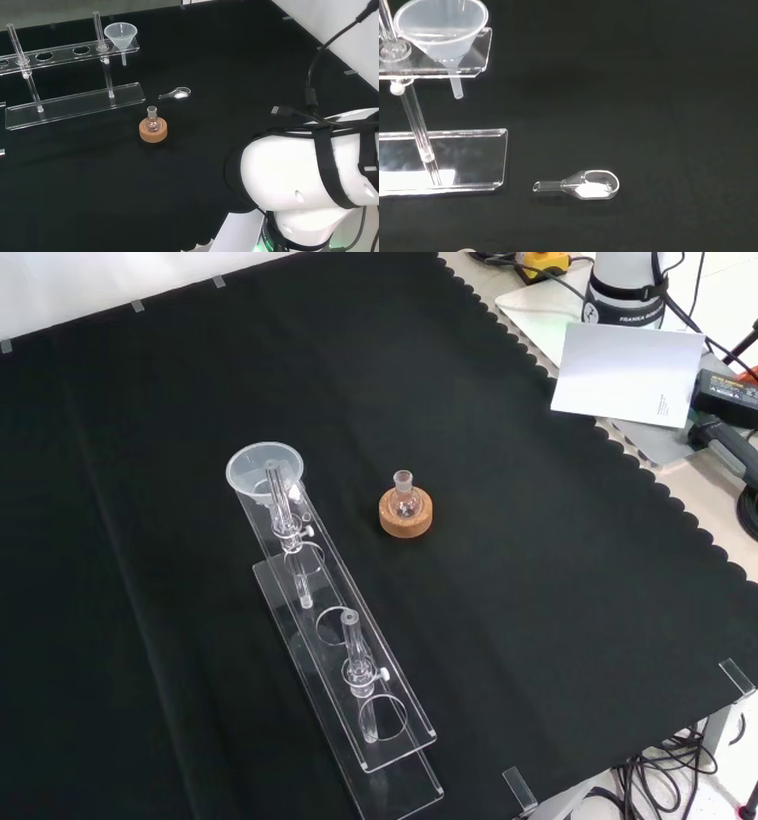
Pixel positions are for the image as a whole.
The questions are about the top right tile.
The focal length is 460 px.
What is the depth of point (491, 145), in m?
0.633
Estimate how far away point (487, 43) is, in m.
0.499
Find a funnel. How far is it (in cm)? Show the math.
Location: (441, 25)
Edges: (427, 55), (484, 5)
Size in pixels = √((484 − 427)² + (55 − 5)²) = 76 px
Physical size ≈ 7.6 cm
Distance from the camera = focal length × physical size ÷ size in pixels = 460 × 7.6 ÷ 76 = 46.0 cm
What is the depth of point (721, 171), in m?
0.612
